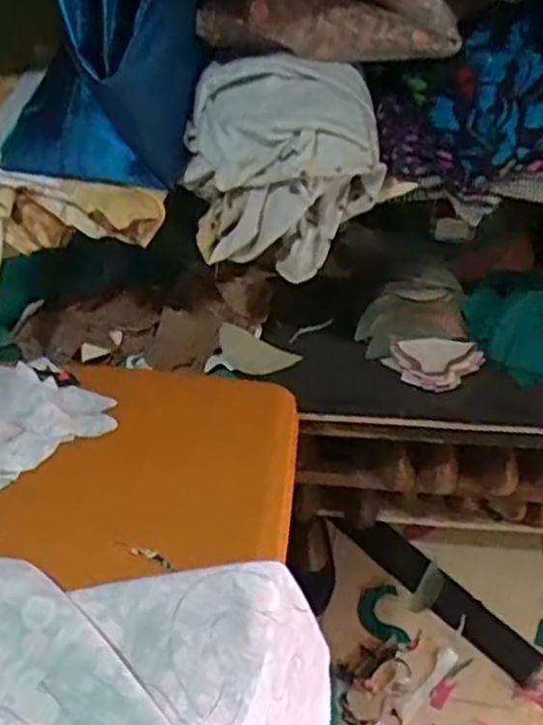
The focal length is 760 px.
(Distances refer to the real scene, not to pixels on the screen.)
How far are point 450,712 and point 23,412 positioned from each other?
89.1 centimetres

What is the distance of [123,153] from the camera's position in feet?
2.570

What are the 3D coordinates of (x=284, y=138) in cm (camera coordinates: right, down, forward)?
(1.2, -20.9, 72.6)

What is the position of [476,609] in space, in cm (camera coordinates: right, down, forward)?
(37.5, 45.2, 136.3)

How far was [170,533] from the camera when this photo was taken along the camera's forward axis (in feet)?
2.461

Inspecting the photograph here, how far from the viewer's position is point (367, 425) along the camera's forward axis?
3.007 feet

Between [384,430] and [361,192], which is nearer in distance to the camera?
[361,192]

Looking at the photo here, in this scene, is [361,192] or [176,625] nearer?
[176,625]

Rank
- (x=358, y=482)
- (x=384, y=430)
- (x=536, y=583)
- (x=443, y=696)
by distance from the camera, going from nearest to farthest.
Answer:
(x=384, y=430)
(x=358, y=482)
(x=443, y=696)
(x=536, y=583)

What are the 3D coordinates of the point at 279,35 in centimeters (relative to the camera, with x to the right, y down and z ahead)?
(0.8, -31.9, 76.1)

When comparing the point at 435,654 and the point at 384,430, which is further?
the point at 435,654

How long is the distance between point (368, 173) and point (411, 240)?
0.390m

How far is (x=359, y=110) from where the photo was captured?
75.4cm

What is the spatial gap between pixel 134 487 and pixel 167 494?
34 millimetres

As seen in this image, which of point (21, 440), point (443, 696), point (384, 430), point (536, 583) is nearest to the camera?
point (21, 440)

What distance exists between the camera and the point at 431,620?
53.47 inches

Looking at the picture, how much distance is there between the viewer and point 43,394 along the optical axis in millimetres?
800

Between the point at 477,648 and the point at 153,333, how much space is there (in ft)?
2.627

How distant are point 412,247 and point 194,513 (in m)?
0.568

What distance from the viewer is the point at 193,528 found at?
2.465 ft

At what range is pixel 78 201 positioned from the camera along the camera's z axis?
0.781 metres

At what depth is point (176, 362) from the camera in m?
1.008

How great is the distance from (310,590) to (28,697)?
2.832 ft
